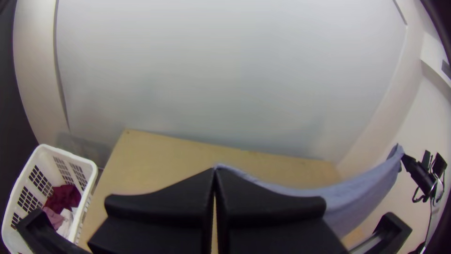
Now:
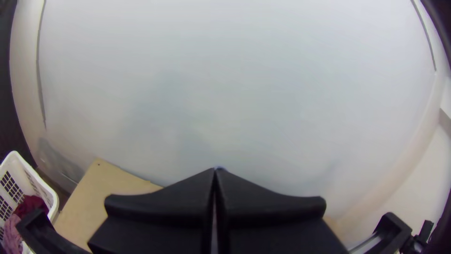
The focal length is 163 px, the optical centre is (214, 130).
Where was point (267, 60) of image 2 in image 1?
[247, 33]
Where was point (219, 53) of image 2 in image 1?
[216, 32]
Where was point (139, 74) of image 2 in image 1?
[162, 52]
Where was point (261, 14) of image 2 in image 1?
[239, 4]
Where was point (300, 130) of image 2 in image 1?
[279, 76]
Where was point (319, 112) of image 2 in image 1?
[290, 62]
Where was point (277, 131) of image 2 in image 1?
[263, 79]
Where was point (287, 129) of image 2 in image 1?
[269, 76]
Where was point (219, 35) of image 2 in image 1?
[214, 21]
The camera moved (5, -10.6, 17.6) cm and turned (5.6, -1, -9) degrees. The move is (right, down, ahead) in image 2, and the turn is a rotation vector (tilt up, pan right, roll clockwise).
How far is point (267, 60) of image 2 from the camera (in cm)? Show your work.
In image 1: (247, 33)
Lens distortion: too large to triangulate
Depth ≈ 31.0 cm
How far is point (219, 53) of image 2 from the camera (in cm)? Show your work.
In image 1: (216, 32)
Lens distortion: too large to triangulate
Depth ≈ 30.8 cm
